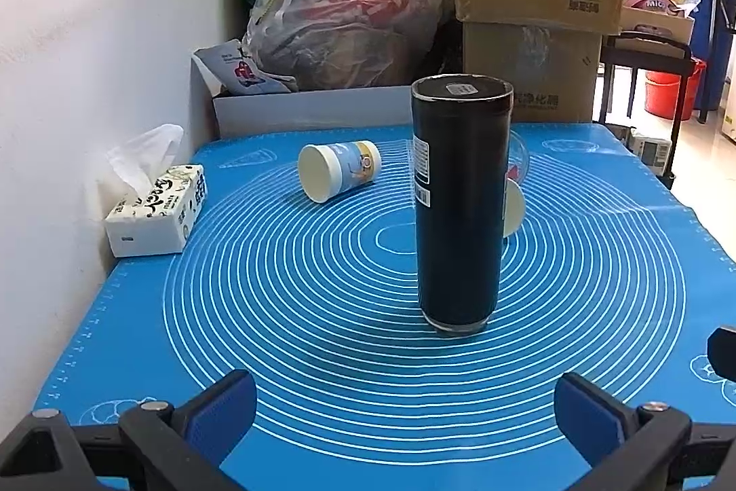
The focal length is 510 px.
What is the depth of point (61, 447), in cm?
7.2
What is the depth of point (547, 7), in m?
0.663
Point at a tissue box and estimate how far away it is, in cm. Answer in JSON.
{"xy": [156, 216], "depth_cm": 47.5}
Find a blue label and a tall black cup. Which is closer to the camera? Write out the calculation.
Blue label: at (338, 170), depth ≈ 55.6 cm
Tall black cup: at (459, 204), depth ≈ 32.9 cm
Compare the depths: 32.9 < 55.6
Answer: tall black cup
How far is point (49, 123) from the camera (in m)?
0.380
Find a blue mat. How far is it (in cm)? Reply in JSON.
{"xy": [298, 356], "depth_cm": 38.1}
